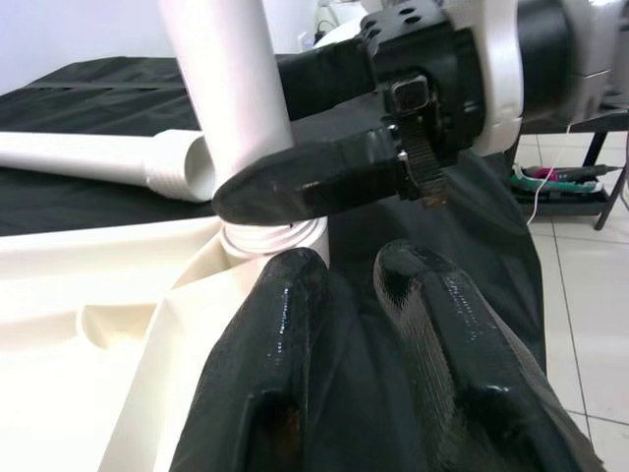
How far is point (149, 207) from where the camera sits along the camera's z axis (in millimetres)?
278

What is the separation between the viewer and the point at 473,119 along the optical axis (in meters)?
0.130

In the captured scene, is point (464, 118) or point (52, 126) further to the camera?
point (52, 126)

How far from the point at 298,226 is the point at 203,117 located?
0.053 meters

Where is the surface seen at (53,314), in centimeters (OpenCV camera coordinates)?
(-12.3, 4.0, 18.3)

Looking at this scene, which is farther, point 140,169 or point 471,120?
point 140,169

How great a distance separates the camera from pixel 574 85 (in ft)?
0.424

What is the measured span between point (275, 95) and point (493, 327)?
11.2 centimetres

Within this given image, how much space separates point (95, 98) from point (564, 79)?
0.532 m

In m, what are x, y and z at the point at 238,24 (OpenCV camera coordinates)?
(-0.026, -0.065, 0.128)

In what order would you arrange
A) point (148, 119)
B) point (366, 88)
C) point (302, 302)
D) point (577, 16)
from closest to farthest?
point (302, 302)
point (577, 16)
point (366, 88)
point (148, 119)

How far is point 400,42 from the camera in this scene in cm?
12.6

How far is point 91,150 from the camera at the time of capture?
290mm

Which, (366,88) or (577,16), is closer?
(577,16)

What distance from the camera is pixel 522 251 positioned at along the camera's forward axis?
0.238m

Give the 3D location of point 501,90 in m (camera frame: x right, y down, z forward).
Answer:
(0.056, -0.042, 0.124)

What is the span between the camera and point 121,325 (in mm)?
177

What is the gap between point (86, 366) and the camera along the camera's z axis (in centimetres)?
17.2

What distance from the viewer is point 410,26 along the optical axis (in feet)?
0.426

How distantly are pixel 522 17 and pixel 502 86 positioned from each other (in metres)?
0.023

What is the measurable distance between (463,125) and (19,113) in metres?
0.556

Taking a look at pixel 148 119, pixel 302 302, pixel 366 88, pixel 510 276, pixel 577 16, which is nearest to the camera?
pixel 302 302

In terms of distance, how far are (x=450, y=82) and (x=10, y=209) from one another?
1.052ft
